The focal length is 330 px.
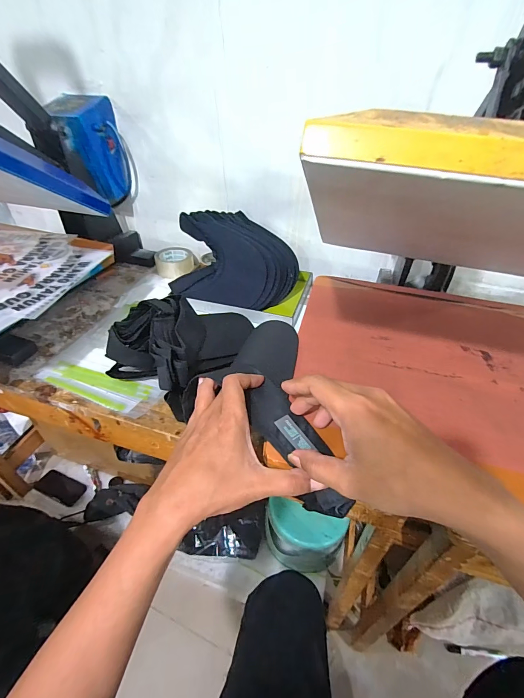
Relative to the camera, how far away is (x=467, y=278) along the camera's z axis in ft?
2.470

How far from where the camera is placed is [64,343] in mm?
672

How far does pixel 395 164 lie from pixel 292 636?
658 mm

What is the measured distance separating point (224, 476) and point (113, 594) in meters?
0.123

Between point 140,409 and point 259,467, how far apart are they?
1.006 ft

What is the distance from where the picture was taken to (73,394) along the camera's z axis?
0.560 meters

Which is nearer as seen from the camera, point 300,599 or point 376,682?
point 300,599

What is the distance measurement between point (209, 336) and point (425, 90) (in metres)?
0.564

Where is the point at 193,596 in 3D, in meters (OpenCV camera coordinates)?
(-0.193, 0.699, 0.932)

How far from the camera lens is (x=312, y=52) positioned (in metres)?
0.599

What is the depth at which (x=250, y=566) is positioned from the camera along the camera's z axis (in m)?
0.972

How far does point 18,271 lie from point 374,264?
2.420 feet

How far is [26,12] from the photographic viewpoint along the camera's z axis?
26.21 inches

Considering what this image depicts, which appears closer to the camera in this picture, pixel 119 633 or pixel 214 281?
pixel 119 633

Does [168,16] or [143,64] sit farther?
[143,64]

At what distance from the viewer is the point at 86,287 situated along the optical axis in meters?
0.831

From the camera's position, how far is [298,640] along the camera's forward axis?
0.525 metres

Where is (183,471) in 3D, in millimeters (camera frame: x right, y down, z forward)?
(-72, 113, 303)

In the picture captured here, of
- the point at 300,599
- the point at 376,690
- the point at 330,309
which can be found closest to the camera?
the point at 330,309

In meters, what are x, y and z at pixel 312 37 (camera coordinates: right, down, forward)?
(0.089, -0.553, 0.586)

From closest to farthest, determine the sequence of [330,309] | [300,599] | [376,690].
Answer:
[330,309], [300,599], [376,690]

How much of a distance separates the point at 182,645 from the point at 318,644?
557 millimetres

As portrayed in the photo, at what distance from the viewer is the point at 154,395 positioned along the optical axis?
57.1 centimetres
